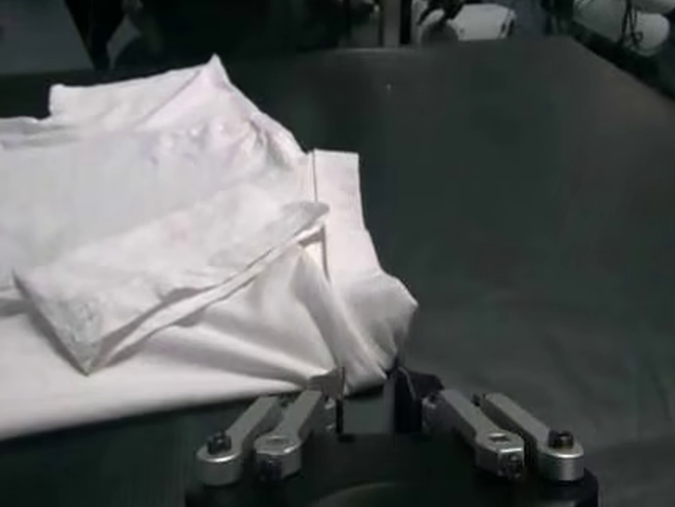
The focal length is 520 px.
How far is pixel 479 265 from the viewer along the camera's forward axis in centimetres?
29.3

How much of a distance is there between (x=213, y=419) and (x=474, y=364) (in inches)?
4.76

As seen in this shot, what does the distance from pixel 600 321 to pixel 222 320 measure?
0.189m

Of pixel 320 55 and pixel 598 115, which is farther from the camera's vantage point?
pixel 320 55

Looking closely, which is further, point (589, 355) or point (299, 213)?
point (299, 213)

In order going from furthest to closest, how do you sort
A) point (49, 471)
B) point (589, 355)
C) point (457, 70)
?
point (457, 70)
point (589, 355)
point (49, 471)

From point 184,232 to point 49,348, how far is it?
9.5 cm

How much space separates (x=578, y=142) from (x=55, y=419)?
39.0cm

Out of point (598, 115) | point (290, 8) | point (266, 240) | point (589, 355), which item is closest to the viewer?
point (589, 355)

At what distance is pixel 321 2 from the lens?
5.207 feet

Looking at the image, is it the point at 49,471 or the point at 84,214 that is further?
the point at 84,214

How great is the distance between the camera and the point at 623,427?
0.213 metres

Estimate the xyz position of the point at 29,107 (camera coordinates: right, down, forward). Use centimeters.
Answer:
(-27.8, -13.1, 47.1)

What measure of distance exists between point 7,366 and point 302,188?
193 millimetres

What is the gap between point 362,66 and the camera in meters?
0.527

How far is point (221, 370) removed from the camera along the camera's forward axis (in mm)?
238

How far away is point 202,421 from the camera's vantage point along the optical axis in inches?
8.73

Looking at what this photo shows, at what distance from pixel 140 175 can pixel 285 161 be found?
0.103 metres

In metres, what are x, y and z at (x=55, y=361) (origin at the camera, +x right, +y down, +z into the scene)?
(-0.132, 0.050, 0.242)

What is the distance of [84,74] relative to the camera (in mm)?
531

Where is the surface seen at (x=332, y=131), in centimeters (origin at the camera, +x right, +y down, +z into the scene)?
(-0.4, -9.9, 42.4)

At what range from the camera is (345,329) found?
0.242 metres

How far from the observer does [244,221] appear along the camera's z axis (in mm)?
313
